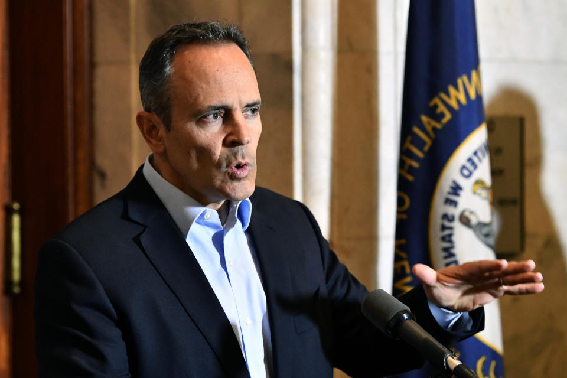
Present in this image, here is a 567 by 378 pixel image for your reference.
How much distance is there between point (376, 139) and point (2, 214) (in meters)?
1.75

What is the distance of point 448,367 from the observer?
202cm

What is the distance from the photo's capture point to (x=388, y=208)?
5.64 metres

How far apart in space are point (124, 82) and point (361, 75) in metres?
1.10

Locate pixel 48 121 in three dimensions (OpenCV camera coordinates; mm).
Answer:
(-997, -284, 5074)

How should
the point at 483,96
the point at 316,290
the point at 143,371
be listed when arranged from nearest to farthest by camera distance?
the point at 143,371
the point at 316,290
the point at 483,96

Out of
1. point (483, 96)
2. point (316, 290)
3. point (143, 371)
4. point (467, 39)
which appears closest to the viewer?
point (143, 371)

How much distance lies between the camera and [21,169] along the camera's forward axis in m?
5.05

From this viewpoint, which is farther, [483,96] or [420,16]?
[483,96]

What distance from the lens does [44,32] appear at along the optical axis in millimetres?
5039

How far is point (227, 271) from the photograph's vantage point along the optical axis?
302 cm

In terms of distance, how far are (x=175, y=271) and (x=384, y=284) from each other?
292 centimetres

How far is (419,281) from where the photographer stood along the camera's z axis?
4.89 meters

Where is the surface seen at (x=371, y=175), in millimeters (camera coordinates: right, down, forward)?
(412, -65, 5594)

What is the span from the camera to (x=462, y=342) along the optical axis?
500cm

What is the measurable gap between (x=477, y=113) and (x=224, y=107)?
2.28 meters

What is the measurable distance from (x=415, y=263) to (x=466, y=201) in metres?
0.33

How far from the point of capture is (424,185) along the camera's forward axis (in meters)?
5.03

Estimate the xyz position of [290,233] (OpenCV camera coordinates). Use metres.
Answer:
(0.02, 0.13, 3.46)

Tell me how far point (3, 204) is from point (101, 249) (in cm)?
234

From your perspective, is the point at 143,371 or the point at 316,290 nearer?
the point at 143,371

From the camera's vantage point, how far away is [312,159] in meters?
5.47

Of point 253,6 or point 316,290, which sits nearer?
point 316,290
